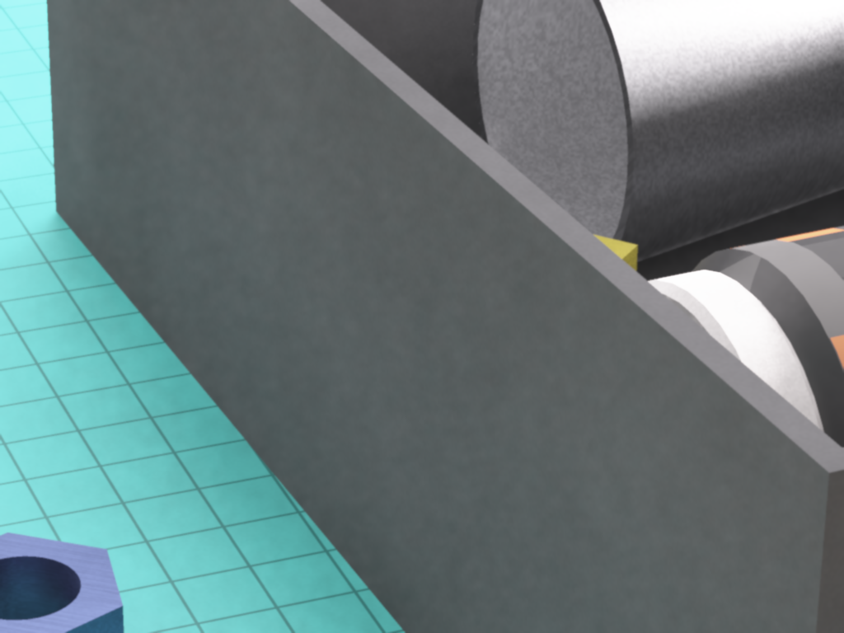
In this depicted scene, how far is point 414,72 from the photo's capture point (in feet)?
2.819

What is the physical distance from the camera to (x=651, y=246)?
77.4 centimetres

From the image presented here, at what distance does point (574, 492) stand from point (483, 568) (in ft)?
0.168

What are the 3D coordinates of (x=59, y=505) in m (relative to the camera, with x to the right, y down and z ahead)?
(-0.081, 0.042, 0.699)

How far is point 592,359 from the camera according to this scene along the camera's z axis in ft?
1.791

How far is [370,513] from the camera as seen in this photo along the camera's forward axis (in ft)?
2.166

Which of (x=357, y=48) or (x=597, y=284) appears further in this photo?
(x=357, y=48)

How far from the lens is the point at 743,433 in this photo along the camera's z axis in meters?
0.499

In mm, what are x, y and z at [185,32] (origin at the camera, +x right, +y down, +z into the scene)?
(-54, -65, 713)

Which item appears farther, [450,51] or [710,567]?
[450,51]

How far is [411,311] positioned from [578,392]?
0.239 feet

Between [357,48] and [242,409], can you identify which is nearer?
[357,48]

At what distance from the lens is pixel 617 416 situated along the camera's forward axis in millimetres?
541

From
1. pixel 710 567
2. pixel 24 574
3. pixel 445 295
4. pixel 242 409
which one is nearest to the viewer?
pixel 710 567

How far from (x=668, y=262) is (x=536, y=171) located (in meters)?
0.044

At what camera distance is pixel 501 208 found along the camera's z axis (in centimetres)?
56.9

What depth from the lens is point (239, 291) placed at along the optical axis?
2.334 ft

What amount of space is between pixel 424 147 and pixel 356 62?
0.108 ft

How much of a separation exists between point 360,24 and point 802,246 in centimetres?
24.4

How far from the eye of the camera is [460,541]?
0.617 meters

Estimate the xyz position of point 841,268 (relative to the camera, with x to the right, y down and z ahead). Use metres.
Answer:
(0.084, -0.010, 0.620)

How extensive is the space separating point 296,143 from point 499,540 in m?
0.109

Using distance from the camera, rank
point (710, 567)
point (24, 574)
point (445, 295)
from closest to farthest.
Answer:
point (710, 567), point (445, 295), point (24, 574)
